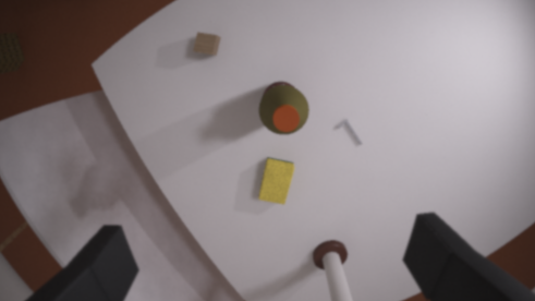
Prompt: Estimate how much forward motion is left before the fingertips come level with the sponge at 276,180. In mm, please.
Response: Approx. 384 mm.

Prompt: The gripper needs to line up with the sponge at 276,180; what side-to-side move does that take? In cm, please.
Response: 2.2 cm to the right.

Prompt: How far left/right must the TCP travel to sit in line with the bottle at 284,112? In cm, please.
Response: Just about 2.2 cm to the right.

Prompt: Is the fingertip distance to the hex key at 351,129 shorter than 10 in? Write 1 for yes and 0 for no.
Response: 0

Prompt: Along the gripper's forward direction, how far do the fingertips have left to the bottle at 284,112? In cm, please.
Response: 21.3 cm.

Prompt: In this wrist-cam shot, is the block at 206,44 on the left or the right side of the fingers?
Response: The answer is left.

